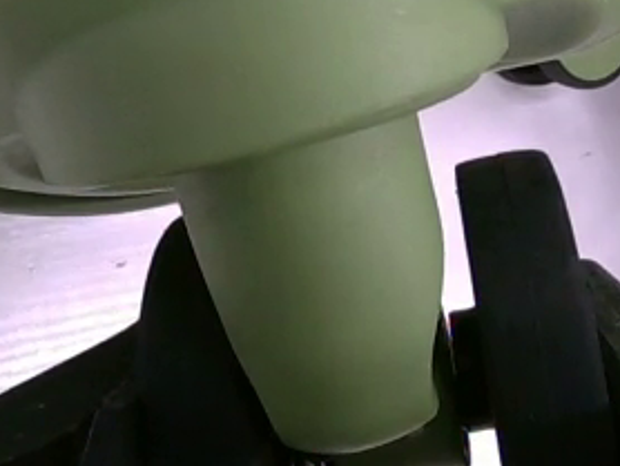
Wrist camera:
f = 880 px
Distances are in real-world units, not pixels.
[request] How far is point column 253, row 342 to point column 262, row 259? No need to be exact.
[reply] approximately 1 centimetre
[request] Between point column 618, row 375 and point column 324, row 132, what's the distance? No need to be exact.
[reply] approximately 5 centimetres
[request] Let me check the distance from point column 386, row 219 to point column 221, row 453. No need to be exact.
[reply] approximately 3 centimetres
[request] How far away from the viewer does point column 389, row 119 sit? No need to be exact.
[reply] approximately 8 centimetres
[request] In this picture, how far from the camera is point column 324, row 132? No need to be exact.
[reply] approximately 8 centimetres
